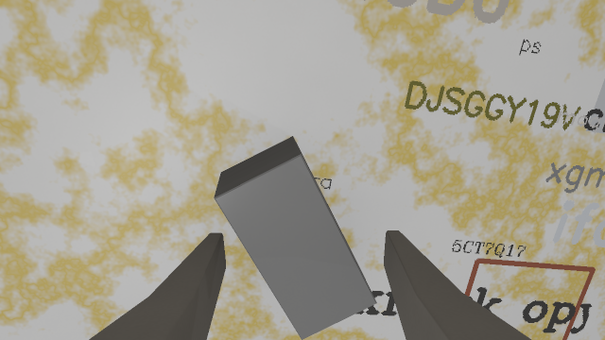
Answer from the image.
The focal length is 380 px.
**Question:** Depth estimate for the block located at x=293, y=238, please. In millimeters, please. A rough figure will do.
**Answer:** It's 131 mm away.

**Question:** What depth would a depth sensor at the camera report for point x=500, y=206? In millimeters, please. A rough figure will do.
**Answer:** Depth: 170 mm.

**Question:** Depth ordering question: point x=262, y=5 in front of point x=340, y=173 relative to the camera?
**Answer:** yes

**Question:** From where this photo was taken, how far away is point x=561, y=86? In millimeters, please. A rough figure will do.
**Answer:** I'd say 157 mm.

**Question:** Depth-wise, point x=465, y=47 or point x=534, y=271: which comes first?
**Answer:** Point x=465, y=47, by the look of it.

